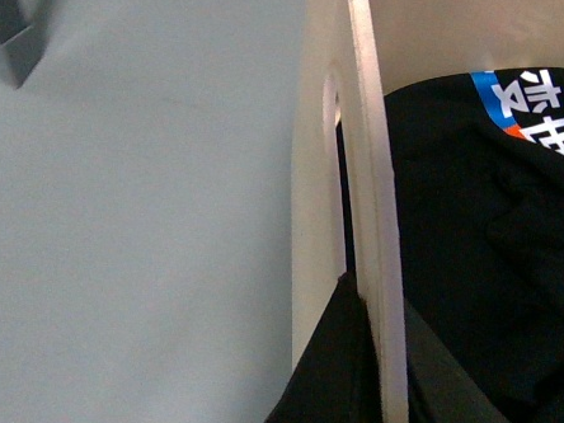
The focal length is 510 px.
Is the distance from the camera to pixel (482, 61) smaller than the distance from the camera to pixel (507, 374)? Write 1 for yes and 0 for no.
0

So how far away from us is pixel (534, 224) in this picture? Tell me briefly.
Close to 24.4 centimetres.

What depth would a depth sensor at the camera report for pixel (376, 264)? Tell me briefly.
Looks like 7.2 centimetres.

Work out how much farther pixel (515, 71) lies from the camera than pixel (424, 328) does. Tell me briefly.
Close to 17.6 centimetres.

Check whether the distance from the camera to pixel (554, 283) is below 9 centimetres. Write 1 for yes and 0 for no.
0

Pixel (376, 264) to pixel (424, 328), how far? Tell me briefly.
About 1.6 centimetres apart.

Please compute the straight-line distance between pixel (482, 61) and pixel (534, 224). Tell me briefly.
Estimated: 8.6 centimetres.

What's the length of the vector from pixel (507, 374) to pixel (515, 71)? Tell me briefly.
Best guess: 15.1 centimetres.

